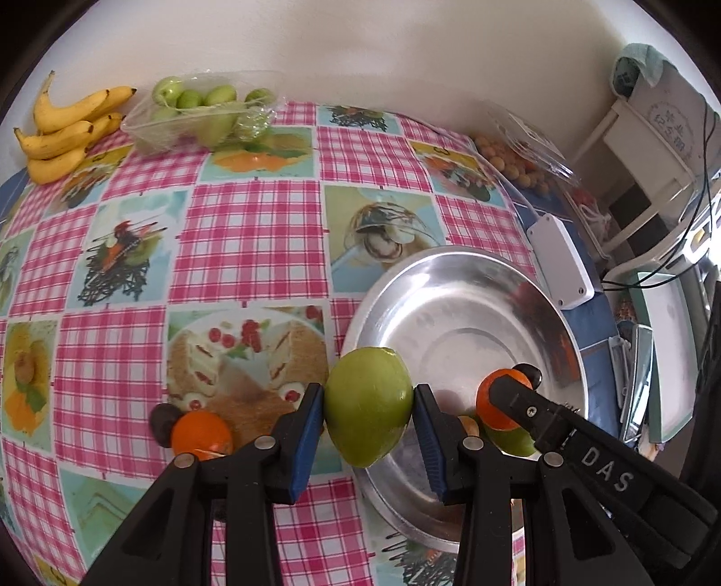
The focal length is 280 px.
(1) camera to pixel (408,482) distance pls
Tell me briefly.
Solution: Pixel (408,482) lies at roughly 0.158 meters from the camera.
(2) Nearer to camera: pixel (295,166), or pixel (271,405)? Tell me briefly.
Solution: Of pixel (295,166) and pixel (271,405), the lower depth value goes to pixel (271,405).
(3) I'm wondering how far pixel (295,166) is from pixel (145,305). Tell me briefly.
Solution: The real-world distance between pixel (145,305) and pixel (295,166) is approximately 0.186 meters.
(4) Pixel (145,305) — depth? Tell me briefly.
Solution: The camera is separated from pixel (145,305) by 0.154 meters.
